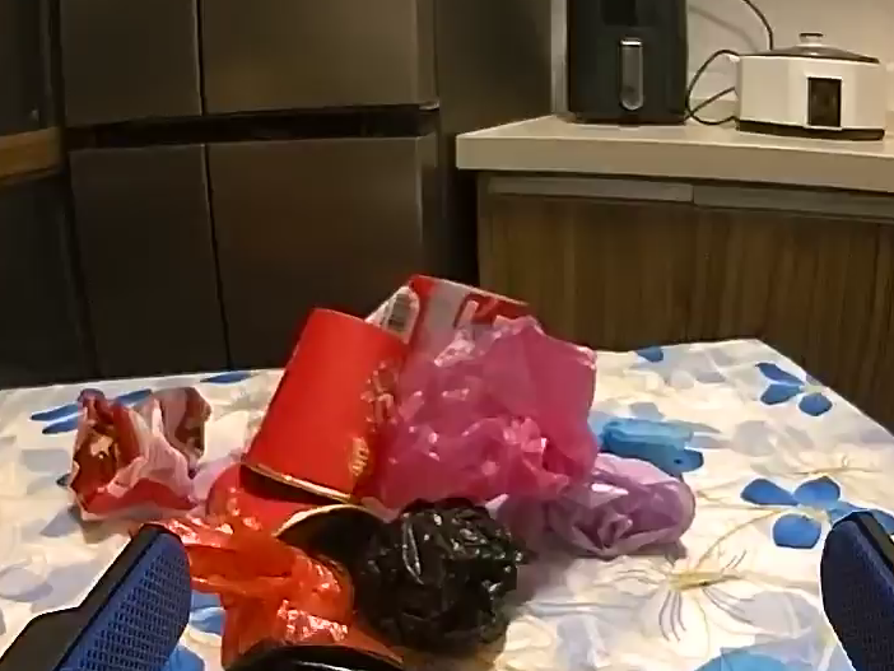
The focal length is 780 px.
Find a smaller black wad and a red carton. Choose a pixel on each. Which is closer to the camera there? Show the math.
Smaller black wad: at (441, 569), depth: about 28.2 cm
Red carton: at (333, 423), depth: about 34.9 cm
Compare the depths: 28.2 < 34.9
Closer to the camera: smaller black wad
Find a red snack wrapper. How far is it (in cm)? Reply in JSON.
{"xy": [135, 448], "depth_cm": 39.6}
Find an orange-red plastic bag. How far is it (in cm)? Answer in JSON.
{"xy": [275, 588], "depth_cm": 26.1}
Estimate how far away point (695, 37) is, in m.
1.498
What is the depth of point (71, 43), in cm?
114.7
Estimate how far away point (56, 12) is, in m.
1.175
